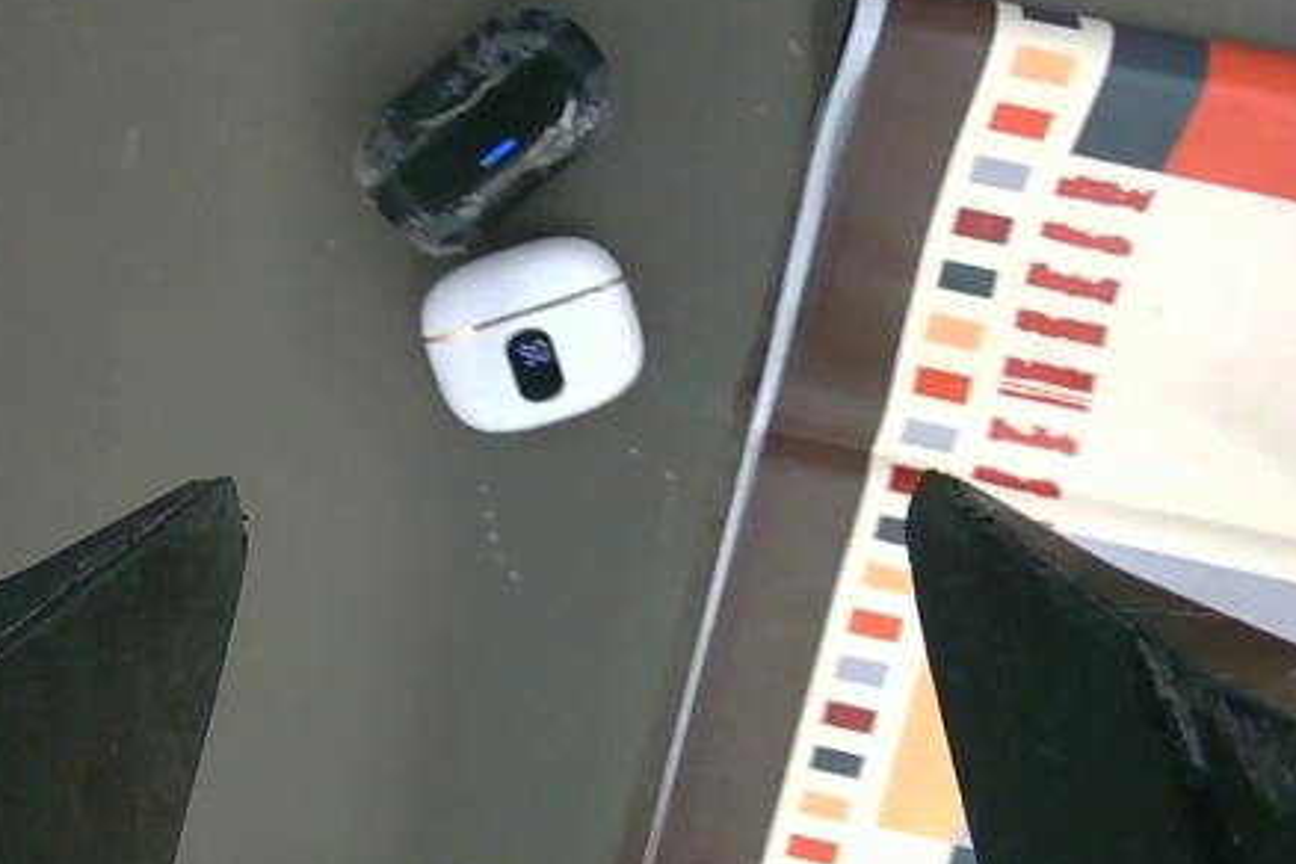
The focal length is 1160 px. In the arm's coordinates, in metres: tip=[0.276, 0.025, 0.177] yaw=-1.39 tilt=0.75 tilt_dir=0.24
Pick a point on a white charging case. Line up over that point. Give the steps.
White charging case: pixel (531, 329)
Spot straight below the gripper: (607, 365)
Offset right in the image ≈ -0.019 m
Offset up in the image ≈ 0.009 m
Image right, in the arm's axes = (cos(yaw), sin(yaw)) = (cos(-1.39), sin(-1.39)) = (0.180, -0.984)
Image up, in the arm's axes = (-sin(yaw), cos(yaw)) = (0.984, 0.180)
Move = offset right · image right + offset up · image up = -0.019 · (0.180, -0.984) + 0.009 · (0.984, 0.180) = (0.005, 0.020) m
New position = tip + move = (0.276, 0.025) + (0.005, 0.020) = (0.281, 0.045) m
Length of the move = √(0.005² + 0.020²) = 0.021 m
Already lined up (within 0.02 m)? 0.021 ≥ 0.02, so no
